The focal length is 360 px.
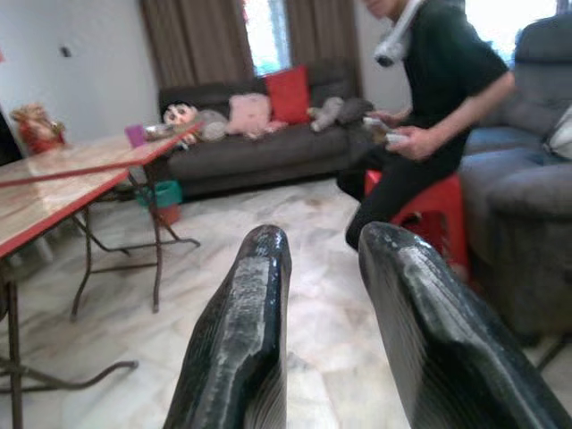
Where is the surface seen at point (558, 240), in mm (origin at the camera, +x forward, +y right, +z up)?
(903, 681, -82)

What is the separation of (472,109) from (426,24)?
0.889ft

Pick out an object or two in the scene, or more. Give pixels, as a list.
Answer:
- person [430, 108]

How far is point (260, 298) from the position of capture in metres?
0.06

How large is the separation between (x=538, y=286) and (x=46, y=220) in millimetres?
1228

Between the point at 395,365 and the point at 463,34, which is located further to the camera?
the point at 463,34

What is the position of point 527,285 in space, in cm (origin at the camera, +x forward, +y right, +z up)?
(98.2, 65.9, -21.2)

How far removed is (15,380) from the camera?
0.90 meters

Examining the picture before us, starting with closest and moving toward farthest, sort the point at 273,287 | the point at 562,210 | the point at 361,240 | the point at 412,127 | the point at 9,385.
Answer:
the point at 273,287
the point at 361,240
the point at 562,210
the point at 412,127
the point at 9,385

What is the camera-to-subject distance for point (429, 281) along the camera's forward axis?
6.6cm

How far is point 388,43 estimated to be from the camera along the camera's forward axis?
42.21 inches

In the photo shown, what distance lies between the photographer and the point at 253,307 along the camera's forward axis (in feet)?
0.20

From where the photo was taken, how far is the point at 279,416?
0.07 metres

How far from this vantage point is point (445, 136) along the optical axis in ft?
3.39

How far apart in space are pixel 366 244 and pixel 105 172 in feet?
3.84

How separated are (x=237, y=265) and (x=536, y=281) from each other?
113.9 centimetres

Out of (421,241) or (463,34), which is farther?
(463,34)

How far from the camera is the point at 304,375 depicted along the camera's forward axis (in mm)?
1139
